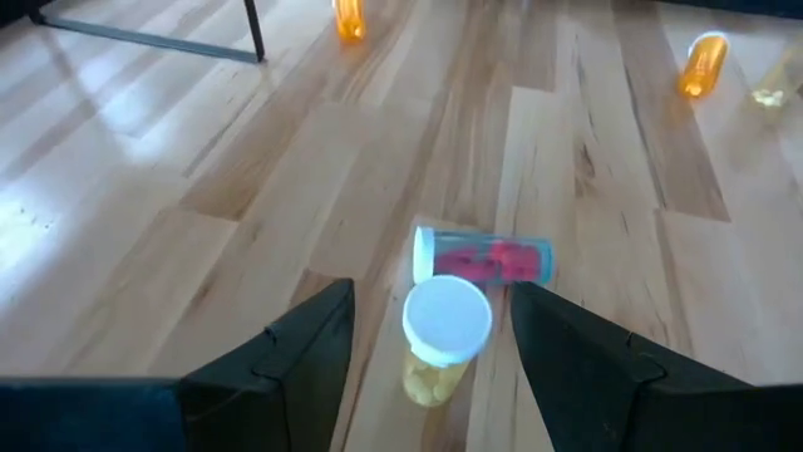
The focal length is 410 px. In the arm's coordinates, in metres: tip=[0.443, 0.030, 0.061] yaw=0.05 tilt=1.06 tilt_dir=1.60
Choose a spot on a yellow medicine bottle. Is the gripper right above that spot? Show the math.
Yellow medicine bottle: pixel (441, 338)
Spot straight below the gripper: (437, 323)
Gap right in the picture ≈ 0.001 m
Gap up in the picture ≈ -0.004 m
Picture right, in the arm's axes = (cos(yaw), sin(yaw)) = (cos(0.05), sin(0.05)) = (0.999, 0.050)
Picture up, in the arm's axes = (-sin(yaw), cos(yaw)) = (-0.050, 0.999)
Move = gap right × picture right + gap up × picture up = 0.001 × (0.999, 0.050) + (-0.004) × (-0.050, 0.999) = (0.001, -0.004) m
New position = tip + move = (0.443, 0.030) + (0.001, -0.004) = (0.444, 0.026) m
Length of the move = √(0.001² + (-0.004)²) = 0.004 m
Lined up (within 0.02 m)? 0.004 < 0.02, so yes
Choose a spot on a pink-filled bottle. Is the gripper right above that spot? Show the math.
Pink-filled bottle: pixel (487, 259)
Spot straight below the gripper: (437, 323)
Gap right in the picture ≈ 0.030 m
Gap up in the picture ≈ 0.055 m
Picture right, in the arm's axes = (cos(yaw), sin(yaw)) = (cos(0.05), sin(0.05)) = (0.999, 0.050)
Picture up, in the arm's axes = (-sin(yaw), cos(yaw)) = (-0.050, 0.999)
Move = gap right × picture right + gap up × picture up = 0.030 × (0.999, 0.050) + 0.055 × (-0.050, 0.999) = (0.027, 0.056) m
New position = tip + move = (0.443, 0.030) + (0.027, 0.056) = (0.470, 0.086) m
Length of the move = √(0.027² + 0.056²) = 0.062 m
Lined up (within 0.02 m)? 0.062 ≥ 0.02, so no
